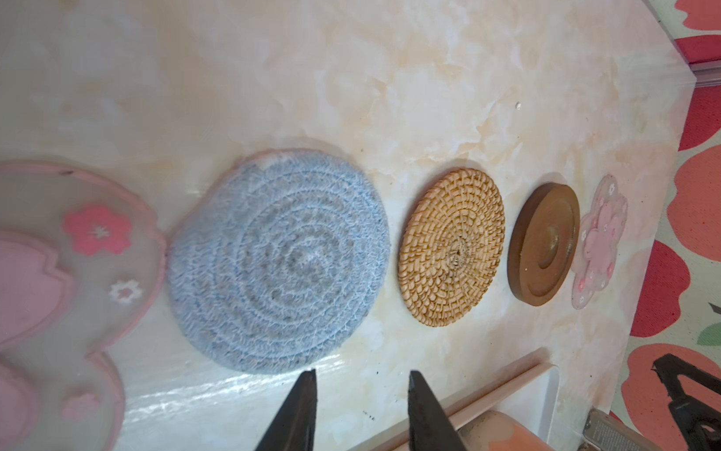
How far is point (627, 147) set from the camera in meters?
0.363

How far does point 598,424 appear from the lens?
475 millimetres

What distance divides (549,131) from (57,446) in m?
0.351

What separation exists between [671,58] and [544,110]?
320 millimetres

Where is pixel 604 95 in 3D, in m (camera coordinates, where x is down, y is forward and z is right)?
(-0.127, 0.302, 0.255)

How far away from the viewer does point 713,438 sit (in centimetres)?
20.9

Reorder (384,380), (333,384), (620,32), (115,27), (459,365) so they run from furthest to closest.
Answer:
(620,32) > (459,365) > (384,380) > (333,384) > (115,27)

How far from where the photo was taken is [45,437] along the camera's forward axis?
109 mm

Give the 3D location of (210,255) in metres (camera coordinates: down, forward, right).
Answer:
(0.011, 0.123, -0.062)

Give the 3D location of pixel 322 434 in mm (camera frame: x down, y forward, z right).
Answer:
(119, 183, -23)

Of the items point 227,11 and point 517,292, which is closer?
point 227,11

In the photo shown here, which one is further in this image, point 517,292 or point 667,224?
point 667,224

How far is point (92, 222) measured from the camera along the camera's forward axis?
4.08 inches

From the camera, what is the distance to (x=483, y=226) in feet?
0.719

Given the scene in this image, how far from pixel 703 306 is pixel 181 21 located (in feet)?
2.602

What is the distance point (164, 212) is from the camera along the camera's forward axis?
4.53 inches

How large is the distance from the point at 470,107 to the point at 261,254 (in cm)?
15.9

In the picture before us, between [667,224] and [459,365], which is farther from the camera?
[667,224]

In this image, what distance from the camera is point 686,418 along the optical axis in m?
0.220

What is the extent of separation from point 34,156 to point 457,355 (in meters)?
0.267

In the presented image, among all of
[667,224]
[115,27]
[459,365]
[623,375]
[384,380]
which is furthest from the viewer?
[623,375]

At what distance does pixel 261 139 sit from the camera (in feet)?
0.422
